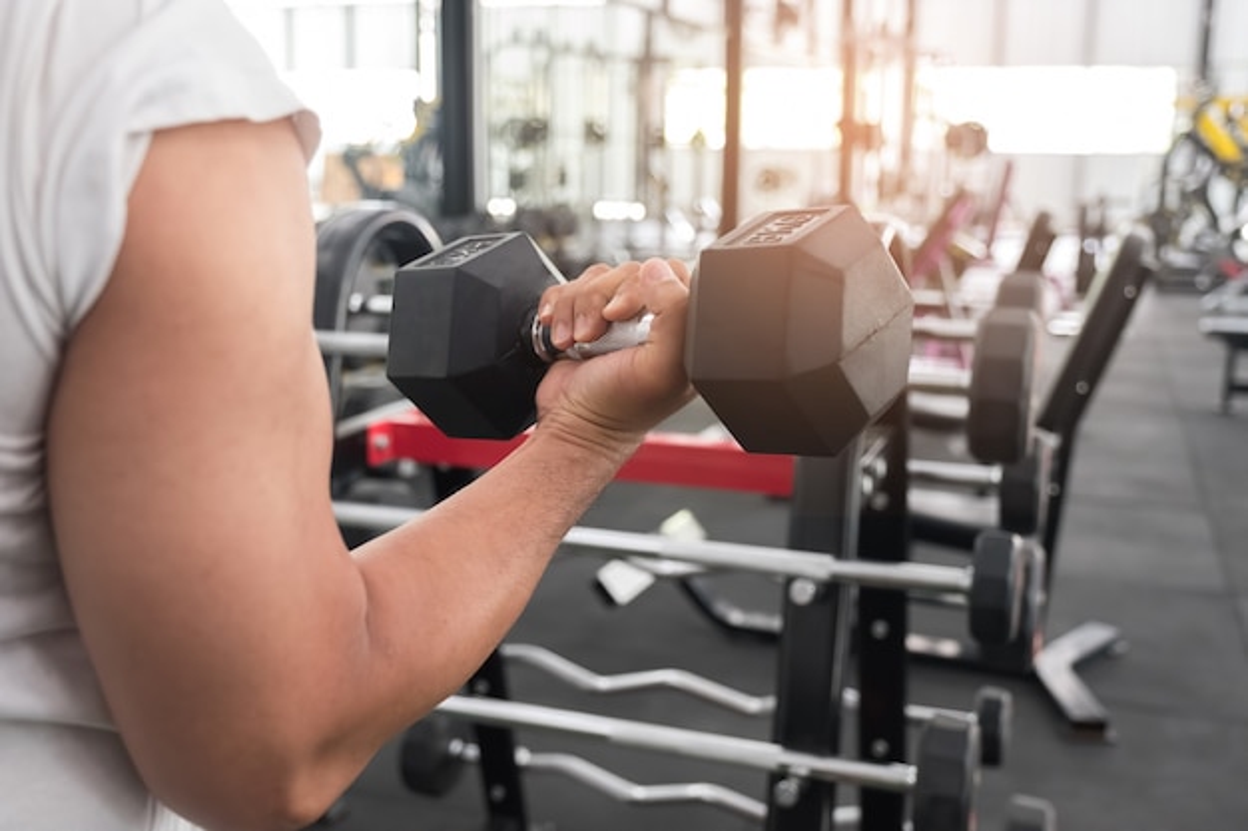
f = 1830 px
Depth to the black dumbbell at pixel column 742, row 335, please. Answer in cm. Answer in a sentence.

The depth of the black dumbbell at pixel column 742, row 335 is 101.0 cm.

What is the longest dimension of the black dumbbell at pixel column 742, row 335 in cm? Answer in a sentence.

Lengthwise, the black dumbbell at pixel column 742, row 335 comes in at around 29.2 cm.

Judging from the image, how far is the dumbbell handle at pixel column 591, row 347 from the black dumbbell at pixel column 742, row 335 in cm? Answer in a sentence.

From the dumbbell handle at pixel column 591, row 347 to the black dumbbell at pixel column 742, row 335 it is 12.2 cm.

